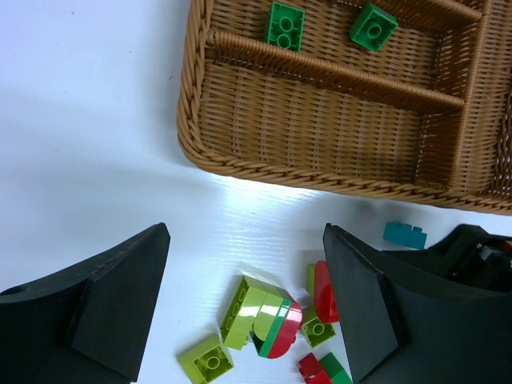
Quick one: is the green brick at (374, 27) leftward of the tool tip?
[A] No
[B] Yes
[A]

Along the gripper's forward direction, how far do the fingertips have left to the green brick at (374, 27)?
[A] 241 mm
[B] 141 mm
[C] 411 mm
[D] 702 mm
[A]

